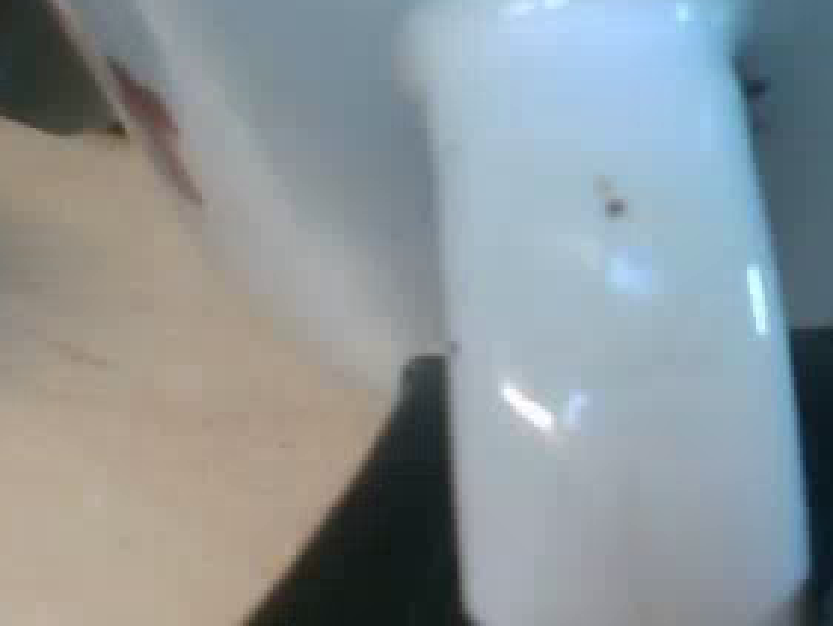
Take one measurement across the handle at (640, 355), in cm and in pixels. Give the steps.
True size ≈ 1.6 cm
Edges: (449, 374), (788, 341)
Apparent size = √((788 − 449)² + (374 − 341)²) = 341 px
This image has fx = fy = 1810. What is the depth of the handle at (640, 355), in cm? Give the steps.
Depth = focal length × true size / apparent size = 1810 × 1.6 / 341 = 8.5 cm
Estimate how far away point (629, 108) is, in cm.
8.9
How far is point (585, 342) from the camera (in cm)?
8.3
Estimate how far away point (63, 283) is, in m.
0.242
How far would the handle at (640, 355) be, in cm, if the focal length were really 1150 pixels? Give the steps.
Depth = focal length × true size / apparent size = 1150 × 1.6 / 341 = 5.4 cm
